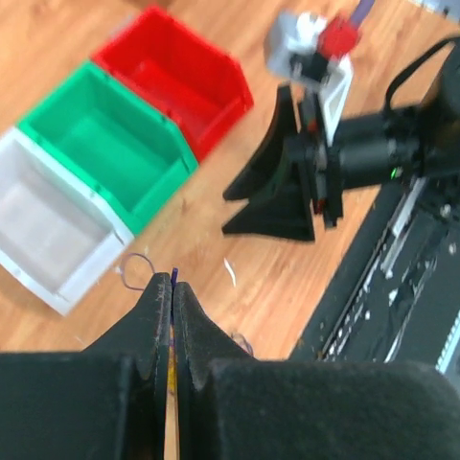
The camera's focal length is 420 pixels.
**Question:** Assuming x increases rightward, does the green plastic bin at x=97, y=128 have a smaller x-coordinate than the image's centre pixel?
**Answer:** yes

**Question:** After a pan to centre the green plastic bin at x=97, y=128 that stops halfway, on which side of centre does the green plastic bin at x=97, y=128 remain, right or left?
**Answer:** left

